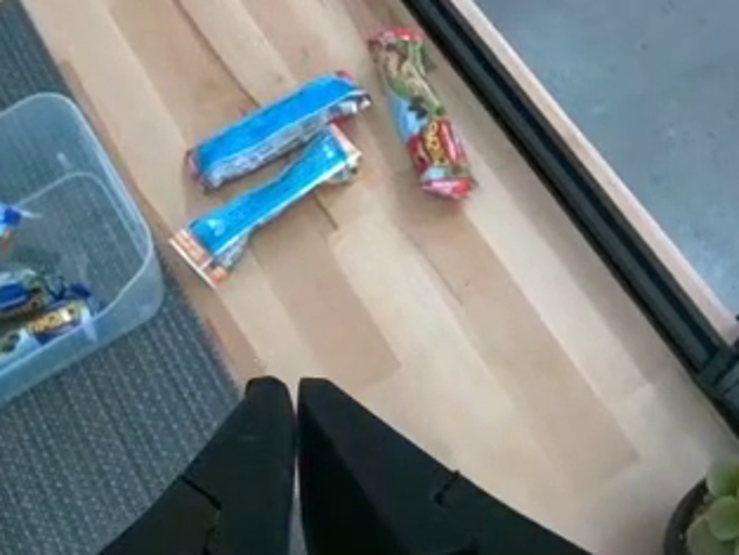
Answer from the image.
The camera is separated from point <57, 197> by 49.6 cm.
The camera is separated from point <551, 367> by 48.1 cm.
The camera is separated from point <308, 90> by 51.3 cm.
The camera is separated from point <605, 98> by 153.6 cm.
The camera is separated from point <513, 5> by 160.1 cm.
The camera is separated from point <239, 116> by 53.1 cm.
